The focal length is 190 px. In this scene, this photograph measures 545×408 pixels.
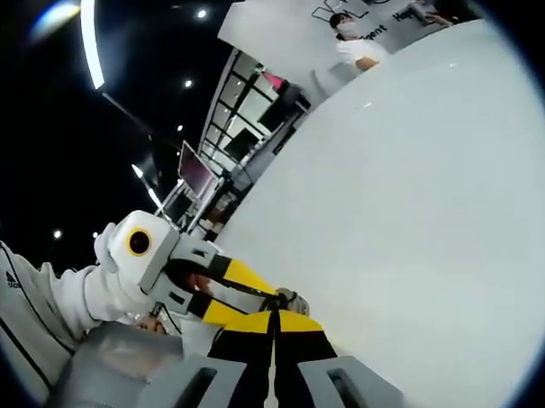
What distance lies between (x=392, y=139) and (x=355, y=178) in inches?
2.84

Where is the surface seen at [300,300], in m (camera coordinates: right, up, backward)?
(0.021, -0.071, -0.128)

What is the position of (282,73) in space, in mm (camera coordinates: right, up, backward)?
(121, 1597, -1925)

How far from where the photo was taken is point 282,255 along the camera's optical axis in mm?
220

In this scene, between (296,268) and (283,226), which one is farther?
(283,226)

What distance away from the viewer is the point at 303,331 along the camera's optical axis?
0.074 m

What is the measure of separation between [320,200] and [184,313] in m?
0.200

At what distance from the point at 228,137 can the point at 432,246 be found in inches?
186.93

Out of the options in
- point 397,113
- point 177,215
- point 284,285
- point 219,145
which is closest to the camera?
point 284,285

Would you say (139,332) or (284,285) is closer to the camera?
(284,285)

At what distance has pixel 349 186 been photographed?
0.673 feet

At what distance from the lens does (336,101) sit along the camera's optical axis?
666mm

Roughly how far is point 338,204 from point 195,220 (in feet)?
1.900

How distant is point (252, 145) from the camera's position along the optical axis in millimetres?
2647

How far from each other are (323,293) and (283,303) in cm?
3.2

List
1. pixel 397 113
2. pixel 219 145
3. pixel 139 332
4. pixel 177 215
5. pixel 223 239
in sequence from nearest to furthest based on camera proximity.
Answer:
pixel 397 113 < pixel 139 332 < pixel 223 239 < pixel 177 215 < pixel 219 145

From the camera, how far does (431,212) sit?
0.096 m

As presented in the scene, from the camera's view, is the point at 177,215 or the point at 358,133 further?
the point at 177,215

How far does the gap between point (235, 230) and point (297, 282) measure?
365 millimetres

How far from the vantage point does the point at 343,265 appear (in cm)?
13.5

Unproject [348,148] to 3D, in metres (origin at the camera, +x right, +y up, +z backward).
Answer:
(0.120, 0.090, -0.277)

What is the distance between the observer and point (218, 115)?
3931 mm

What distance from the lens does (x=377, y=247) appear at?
0.391ft
